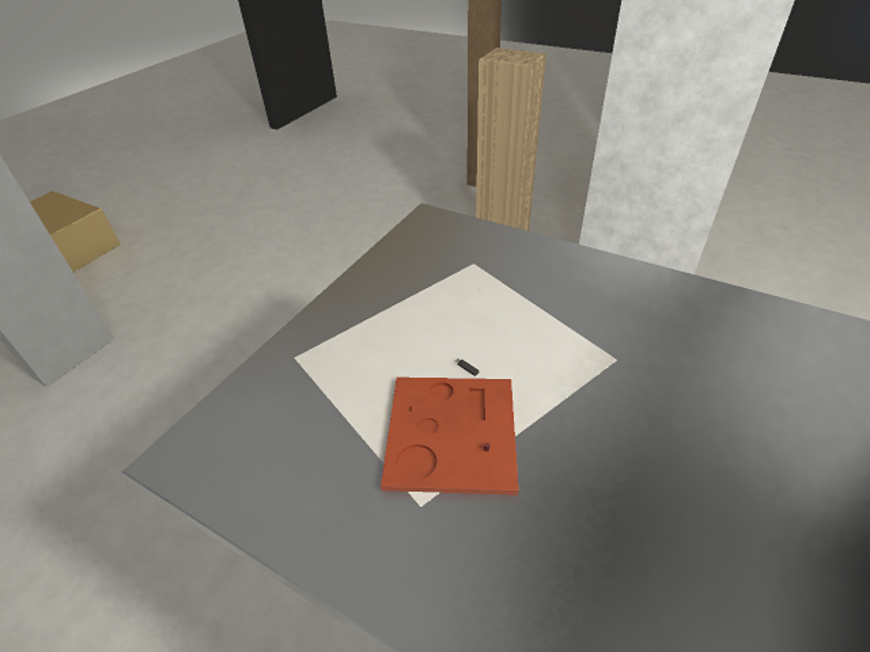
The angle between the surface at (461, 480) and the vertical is 90 degrees.
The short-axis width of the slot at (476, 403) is 2 cm.
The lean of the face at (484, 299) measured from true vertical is 90 degrees.
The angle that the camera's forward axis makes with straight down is 47 degrees.
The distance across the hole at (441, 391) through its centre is 3 cm.
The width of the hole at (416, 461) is 5 cm.
